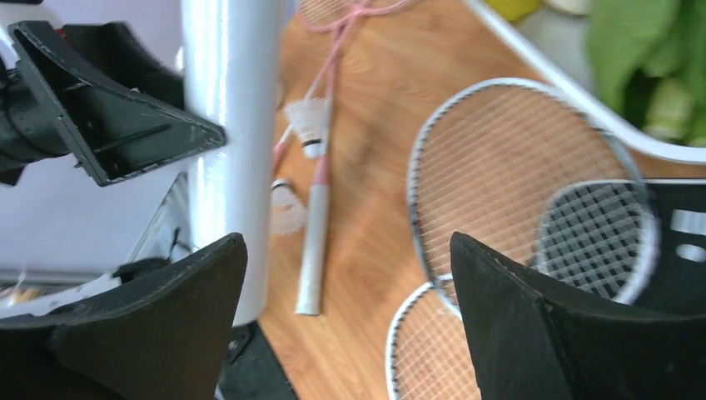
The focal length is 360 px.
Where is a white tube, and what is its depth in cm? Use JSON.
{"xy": [231, 27], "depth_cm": 22.2}
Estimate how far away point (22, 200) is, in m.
0.610
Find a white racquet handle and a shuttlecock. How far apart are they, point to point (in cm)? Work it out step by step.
White racquet handle: pixel (315, 241), depth ≈ 45.5 cm
Shuttlecock: pixel (290, 214), depth ≈ 50.4 cm
Difference in the image plane ≈ 5.1 cm
Depth difference = 50.4 - 45.5 = 4.9 cm
Total distance = sqrt(difference in the image plane^2 + depth difference^2) = sqrt(5.1^2 + 4.9^2) = 7.1 cm
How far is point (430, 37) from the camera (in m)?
0.439
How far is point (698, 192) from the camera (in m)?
0.249
